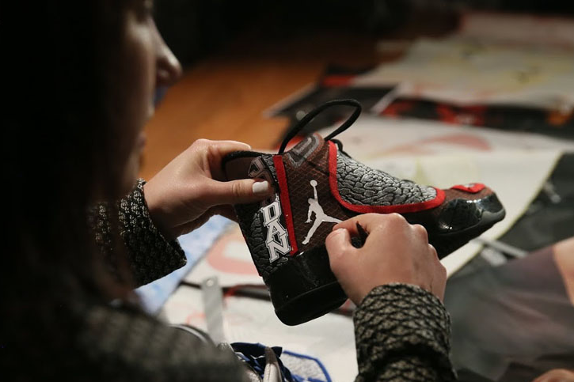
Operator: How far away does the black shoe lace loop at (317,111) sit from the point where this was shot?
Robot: About 114.7 centimeters
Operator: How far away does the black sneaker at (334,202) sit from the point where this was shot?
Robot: About 113.9 centimeters
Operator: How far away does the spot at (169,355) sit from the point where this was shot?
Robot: About 78.3 centimeters
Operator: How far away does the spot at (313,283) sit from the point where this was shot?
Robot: About 111.6 centimeters
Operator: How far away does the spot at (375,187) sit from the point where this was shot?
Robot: About 114.9 centimeters
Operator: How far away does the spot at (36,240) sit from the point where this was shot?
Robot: About 79.0 centimeters
